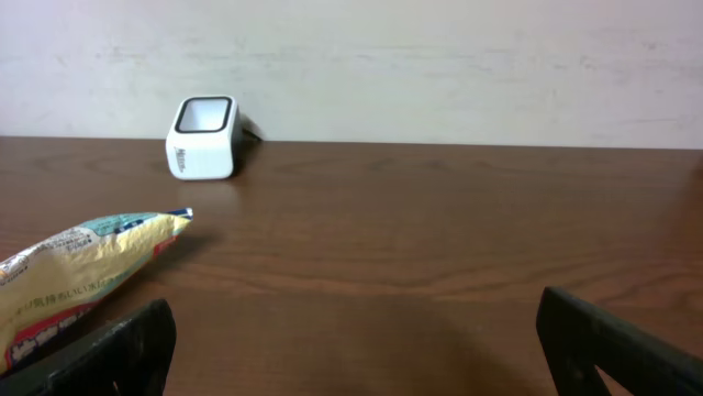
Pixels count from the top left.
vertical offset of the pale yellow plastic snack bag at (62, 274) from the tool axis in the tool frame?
82 millimeters down
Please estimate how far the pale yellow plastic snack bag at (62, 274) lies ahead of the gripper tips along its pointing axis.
131 millimeters
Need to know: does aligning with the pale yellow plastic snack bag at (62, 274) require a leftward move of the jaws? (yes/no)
Yes
